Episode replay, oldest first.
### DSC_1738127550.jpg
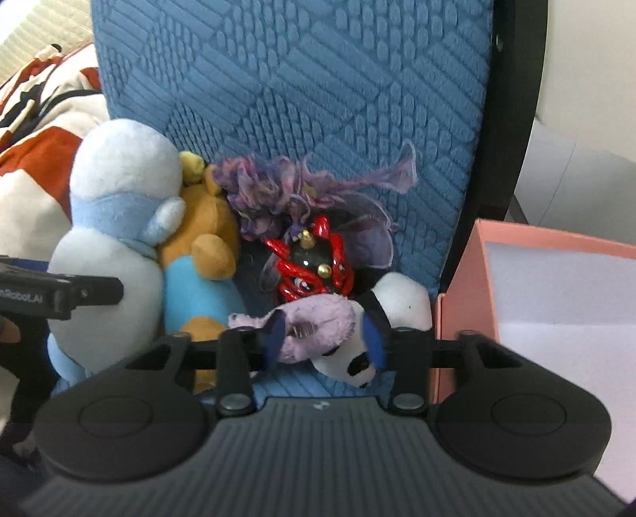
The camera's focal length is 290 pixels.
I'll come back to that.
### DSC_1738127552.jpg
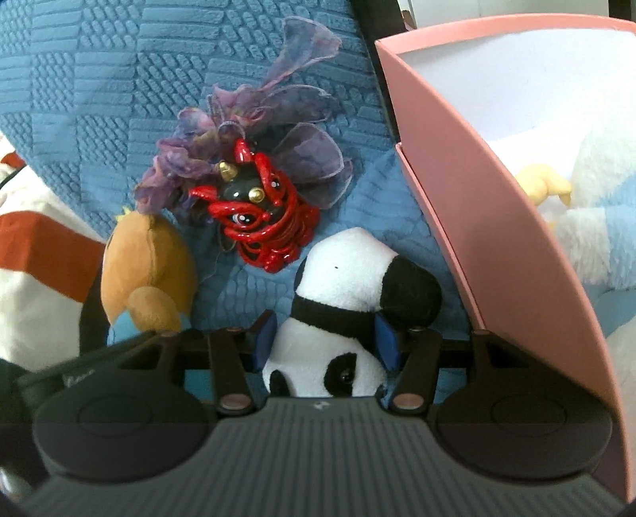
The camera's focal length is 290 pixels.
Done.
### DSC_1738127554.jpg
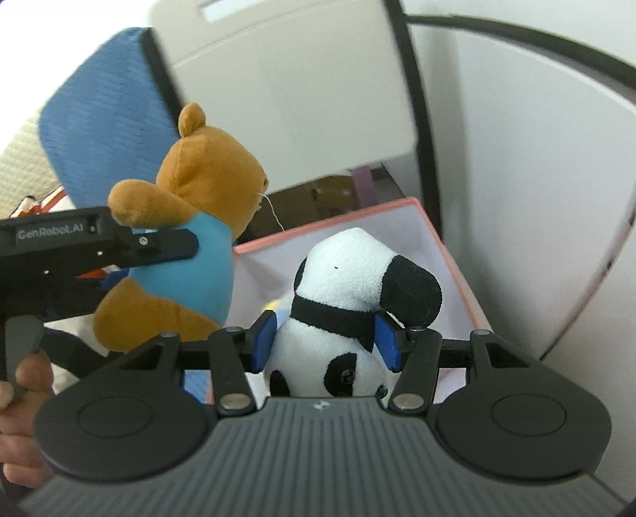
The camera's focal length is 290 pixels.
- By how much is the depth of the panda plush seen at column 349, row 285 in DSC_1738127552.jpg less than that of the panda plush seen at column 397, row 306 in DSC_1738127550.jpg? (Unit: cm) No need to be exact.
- 9 centimetres.
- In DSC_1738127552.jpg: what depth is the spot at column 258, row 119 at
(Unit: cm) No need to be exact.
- 18 centimetres.
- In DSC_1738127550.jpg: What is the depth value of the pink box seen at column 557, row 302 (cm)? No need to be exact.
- 16 centimetres.
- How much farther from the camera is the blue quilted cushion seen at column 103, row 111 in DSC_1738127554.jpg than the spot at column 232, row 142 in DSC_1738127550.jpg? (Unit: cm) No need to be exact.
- 12 centimetres.
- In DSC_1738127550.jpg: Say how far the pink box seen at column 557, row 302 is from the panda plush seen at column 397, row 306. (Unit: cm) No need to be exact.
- 13 centimetres.
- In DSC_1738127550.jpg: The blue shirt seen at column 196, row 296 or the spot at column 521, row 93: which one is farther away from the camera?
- The blue shirt seen at column 196, row 296.
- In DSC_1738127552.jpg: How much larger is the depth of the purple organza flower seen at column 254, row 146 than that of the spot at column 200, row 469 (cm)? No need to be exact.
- 16 centimetres.
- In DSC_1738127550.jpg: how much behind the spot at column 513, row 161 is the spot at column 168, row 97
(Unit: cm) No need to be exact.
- 7 centimetres.
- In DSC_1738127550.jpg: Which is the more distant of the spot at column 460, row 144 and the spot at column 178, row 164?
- The spot at column 178, row 164.
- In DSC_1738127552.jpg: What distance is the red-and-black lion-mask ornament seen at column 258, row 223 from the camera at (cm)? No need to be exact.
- 18 centimetres.
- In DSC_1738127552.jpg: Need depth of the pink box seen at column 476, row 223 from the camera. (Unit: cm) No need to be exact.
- 10 centimetres.
